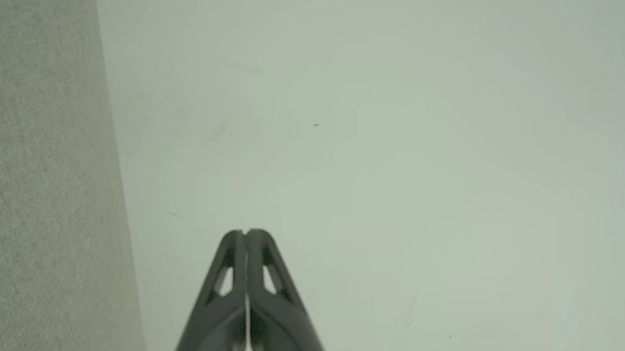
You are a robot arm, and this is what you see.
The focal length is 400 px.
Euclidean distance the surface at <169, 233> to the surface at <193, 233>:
4.5 centimetres
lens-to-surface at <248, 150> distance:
68.2 centimetres
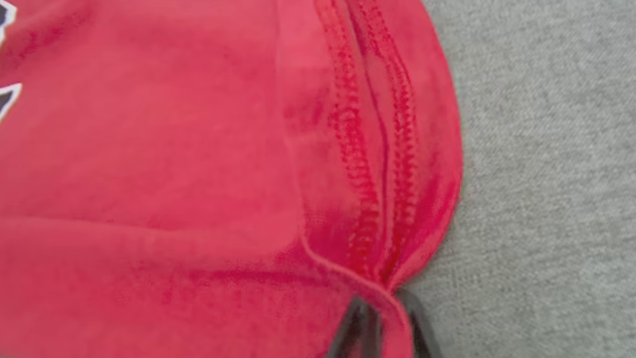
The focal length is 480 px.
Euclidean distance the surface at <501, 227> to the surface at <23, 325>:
11.8 centimetres
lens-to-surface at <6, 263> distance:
13.4 centimetres
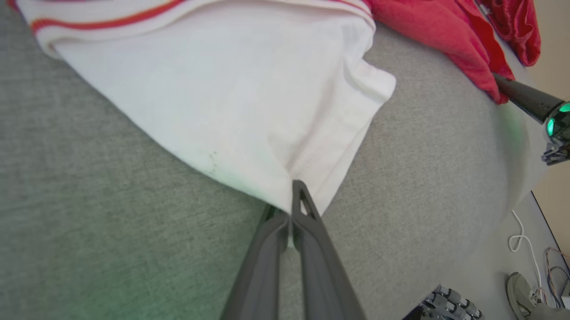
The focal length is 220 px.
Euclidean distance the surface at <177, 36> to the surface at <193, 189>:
6.3 centimetres
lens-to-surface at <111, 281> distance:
6.8 centimetres
